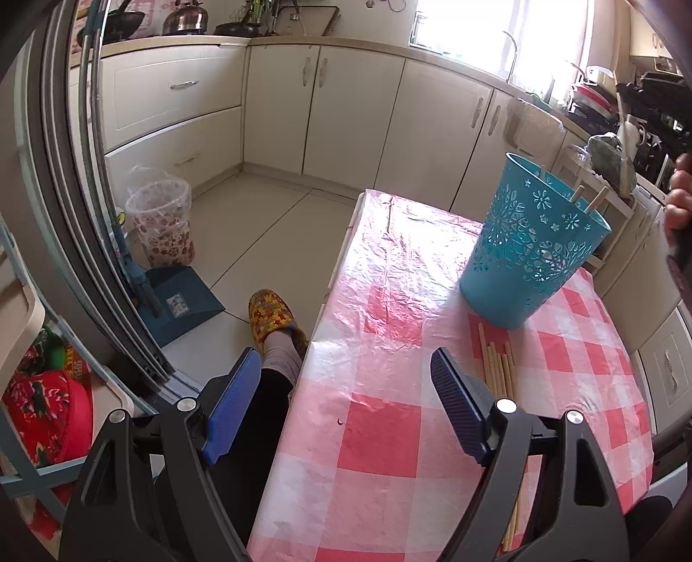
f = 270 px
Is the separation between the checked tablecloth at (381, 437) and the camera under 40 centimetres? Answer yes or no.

yes

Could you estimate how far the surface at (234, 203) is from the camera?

Its depth is about 112.8 centimetres.

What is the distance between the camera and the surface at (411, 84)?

Estimated at 83.1 centimetres.

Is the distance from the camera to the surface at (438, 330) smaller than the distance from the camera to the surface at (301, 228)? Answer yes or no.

yes

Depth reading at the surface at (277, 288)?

I'd say 82.4 centimetres.

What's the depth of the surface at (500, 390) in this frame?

About 19.8 centimetres from the camera.

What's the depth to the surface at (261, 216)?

The camera is 108.4 centimetres from the surface at (261, 216).

